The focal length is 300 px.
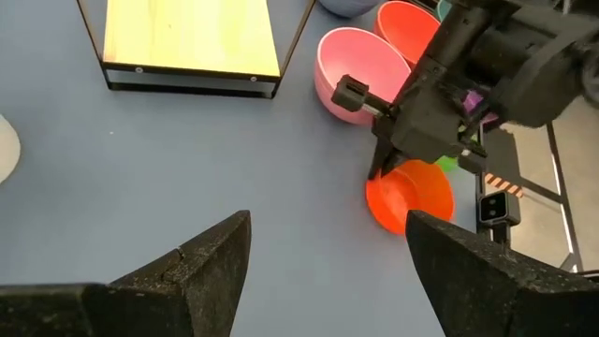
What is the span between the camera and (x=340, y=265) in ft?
1.168

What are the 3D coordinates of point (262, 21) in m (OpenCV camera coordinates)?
(-0.054, -0.205, 0.410)

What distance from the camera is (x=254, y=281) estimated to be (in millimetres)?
314

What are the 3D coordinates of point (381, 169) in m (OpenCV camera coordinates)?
(0.096, -0.002, 0.367)

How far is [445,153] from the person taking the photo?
273 millimetres

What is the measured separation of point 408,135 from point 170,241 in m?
0.250

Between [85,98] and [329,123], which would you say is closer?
[85,98]

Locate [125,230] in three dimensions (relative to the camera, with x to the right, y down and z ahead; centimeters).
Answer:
(-17.0, 5.7, 29.0)

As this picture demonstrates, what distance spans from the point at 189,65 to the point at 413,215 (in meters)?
0.321

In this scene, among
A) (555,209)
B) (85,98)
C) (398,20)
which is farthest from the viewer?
(555,209)

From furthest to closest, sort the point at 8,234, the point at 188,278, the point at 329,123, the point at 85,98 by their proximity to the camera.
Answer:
the point at 329,123 > the point at 85,98 > the point at 8,234 > the point at 188,278

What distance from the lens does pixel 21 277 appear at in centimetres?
25.0

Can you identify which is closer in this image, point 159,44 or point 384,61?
point 159,44

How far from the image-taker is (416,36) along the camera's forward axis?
0.547 meters

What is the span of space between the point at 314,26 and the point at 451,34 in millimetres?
298

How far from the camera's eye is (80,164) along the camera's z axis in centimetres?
29.9

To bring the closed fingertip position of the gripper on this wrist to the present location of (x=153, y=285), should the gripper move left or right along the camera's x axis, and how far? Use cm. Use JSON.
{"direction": "left", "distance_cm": 3.8}

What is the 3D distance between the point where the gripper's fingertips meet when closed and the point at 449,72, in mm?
235

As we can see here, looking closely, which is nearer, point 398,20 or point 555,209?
point 398,20

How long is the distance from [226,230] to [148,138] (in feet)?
0.965

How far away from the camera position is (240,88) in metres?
0.397

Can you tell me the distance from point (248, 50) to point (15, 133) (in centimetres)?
25.4

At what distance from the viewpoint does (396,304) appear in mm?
362

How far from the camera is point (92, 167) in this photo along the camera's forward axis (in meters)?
0.302

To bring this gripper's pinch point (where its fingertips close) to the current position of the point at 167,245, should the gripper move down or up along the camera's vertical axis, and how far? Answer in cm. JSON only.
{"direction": "down", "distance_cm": 5.4}

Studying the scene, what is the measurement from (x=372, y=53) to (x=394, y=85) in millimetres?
59

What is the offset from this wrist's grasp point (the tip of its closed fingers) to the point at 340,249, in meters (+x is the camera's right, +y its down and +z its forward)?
(0.036, 0.075, 0.255)
